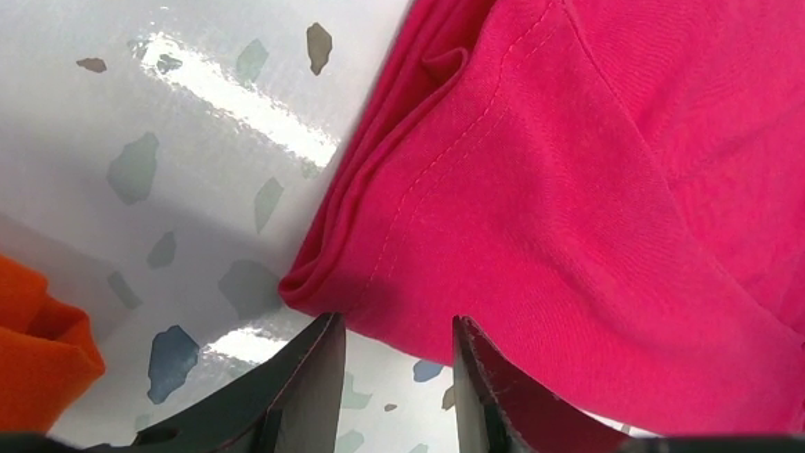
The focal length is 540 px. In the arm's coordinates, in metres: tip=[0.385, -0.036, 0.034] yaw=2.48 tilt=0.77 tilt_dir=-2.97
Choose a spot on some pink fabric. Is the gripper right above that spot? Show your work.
Pink fabric: at (603, 155)
Spot straight below the gripper: (366, 302)
Gap right in the image ≈ 0.088 m
Gap up in the image ≈ 0.038 m
Image right, in the arm's axes = (cos(yaw), sin(yaw)) = (cos(2.48), sin(2.48)) = (-0.789, 0.614)
Image up, in the arm's axes = (-sin(yaw), cos(yaw)) = (-0.614, -0.789)
Move = gap right * image right + gap up * image up = 0.088 * (-0.789, 0.614) + 0.038 * (-0.614, -0.789) = (-0.093, 0.024) m
New position = tip + move = (0.385, -0.036) + (-0.093, 0.024) = (0.292, -0.012) m
Length of the move = sqrt((-0.093)^2 + 0.024^2) = 0.096 m
Lined up (within 0.02 m)? 0.096 >= 0.02, so no
